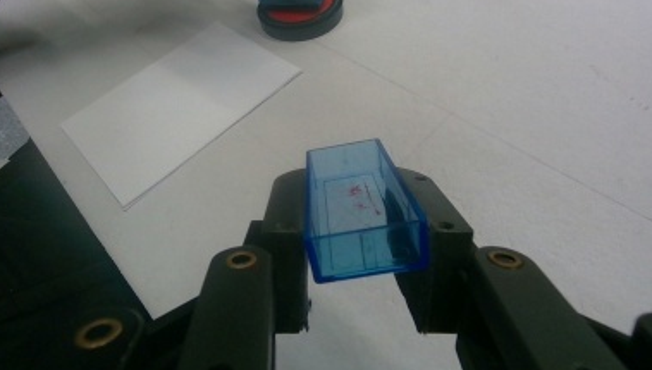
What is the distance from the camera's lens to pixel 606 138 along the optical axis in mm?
210

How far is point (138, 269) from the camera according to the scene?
19.8cm

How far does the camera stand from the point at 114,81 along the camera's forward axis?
0.285 metres

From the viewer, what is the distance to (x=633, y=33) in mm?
251

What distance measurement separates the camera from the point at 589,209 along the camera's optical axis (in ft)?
0.621

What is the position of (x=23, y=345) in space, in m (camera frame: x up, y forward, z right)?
(-0.082, 0.188, -0.156)

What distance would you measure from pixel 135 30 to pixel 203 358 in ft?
1.142

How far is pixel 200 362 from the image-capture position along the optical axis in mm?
49

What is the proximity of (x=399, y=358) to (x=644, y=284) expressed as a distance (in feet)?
0.369

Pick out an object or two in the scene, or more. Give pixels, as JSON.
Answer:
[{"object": "clear blue cap", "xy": [363, 210]}]

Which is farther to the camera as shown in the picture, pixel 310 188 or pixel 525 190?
pixel 525 190

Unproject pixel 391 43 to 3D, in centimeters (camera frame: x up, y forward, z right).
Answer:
(10.3, 27.2, 4.7)

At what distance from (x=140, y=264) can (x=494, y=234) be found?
185mm

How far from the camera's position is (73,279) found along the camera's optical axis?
0.206m

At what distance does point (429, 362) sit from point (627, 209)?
12.5 cm

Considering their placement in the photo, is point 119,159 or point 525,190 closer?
point 525,190

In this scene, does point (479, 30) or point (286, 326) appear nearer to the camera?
point (286, 326)

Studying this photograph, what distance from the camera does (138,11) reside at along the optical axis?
0.336m
